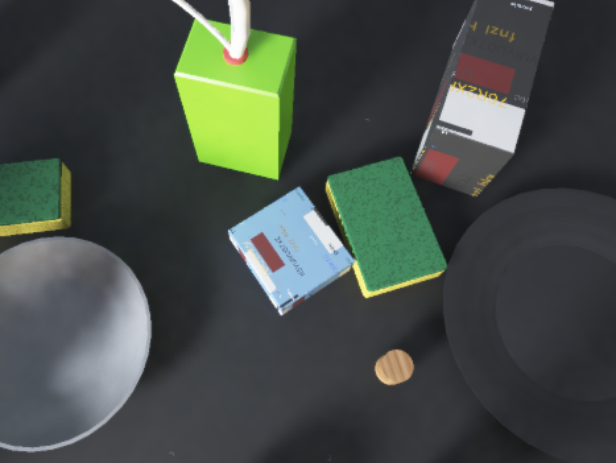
(1) How far is the cylinder at 395,367 from where the picture was taken in m? No need to be exact.
Solution: About 0.47 m.
(2) Say the depth of the bowl at 44,343. (Unit: m) No need to be exact.
Solution: About 0.48 m.
(3) For the log: distance between the cylinder at 395,367 and point 60,66 in m? No need to be exact.
Solution: About 0.45 m.
(4) Is the box at 484,90 less than 0.7 m from the camera? (yes/no)
Solution: Yes.
(5) Which lies at the greater depth: point 60,66 or the sponge at 13,198?
Solution: Point 60,66.
(6) distance from camera to point 377,309 in m? No need to be exact.
Solution: About 0.51 m.
